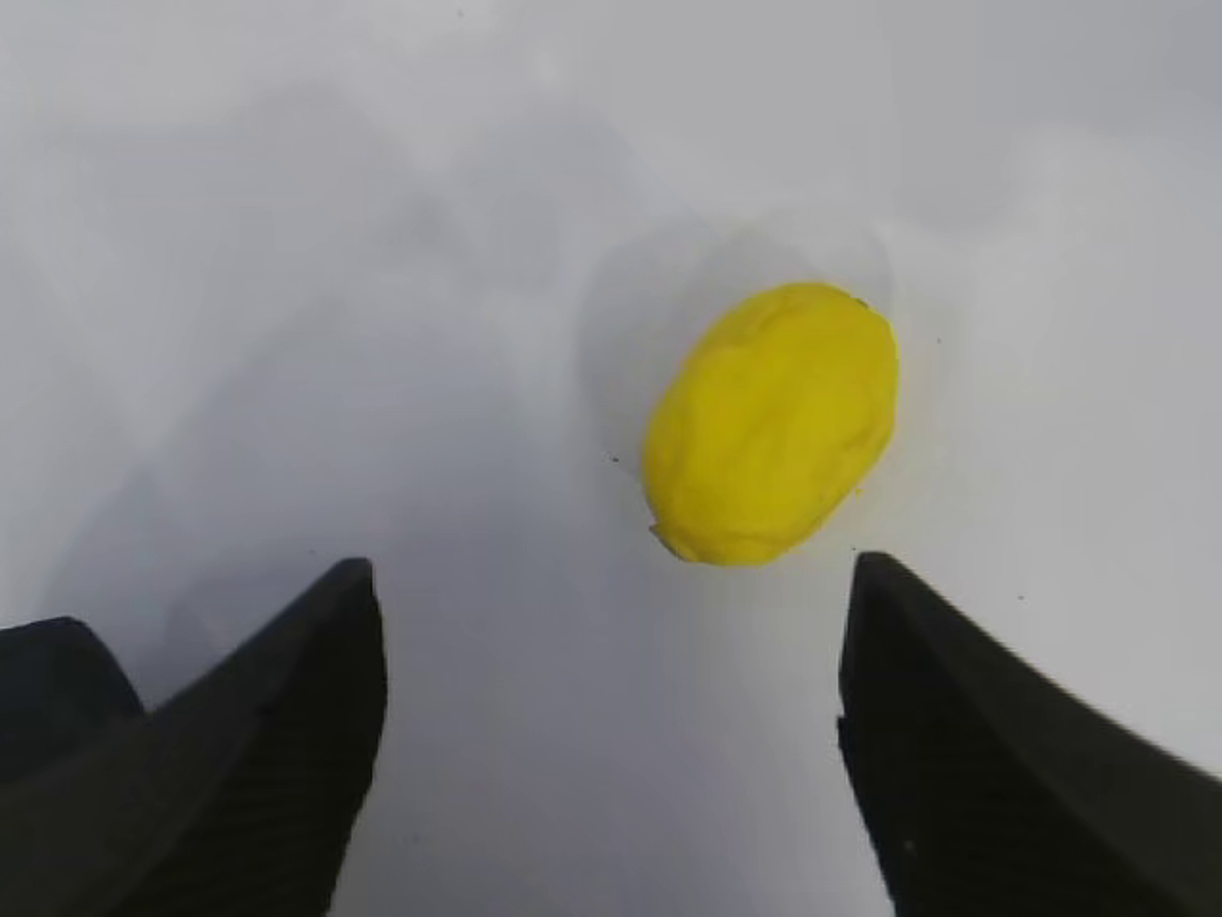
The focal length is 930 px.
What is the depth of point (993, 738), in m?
0.078
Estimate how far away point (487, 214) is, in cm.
27.9
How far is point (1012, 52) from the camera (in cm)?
23.0
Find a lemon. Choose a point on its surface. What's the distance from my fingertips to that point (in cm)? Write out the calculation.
Where the fingertips would meet: at (606, 619), depth ≈ 12.1 cm
Lemon: at (774, 423), depth ≈ 19.6 cm
Ahead = object depth − fingertip depth = 19.6 − 12.1 = 7.5 cm
Right of the fingertips ≈ 3.5 cm
Down from the fingertips ≈ -2.5 cm
Total distance = √(ahead² + right² + down²) = √(7.5² + 3.5² + (-2.5)²) = 8.6 cm
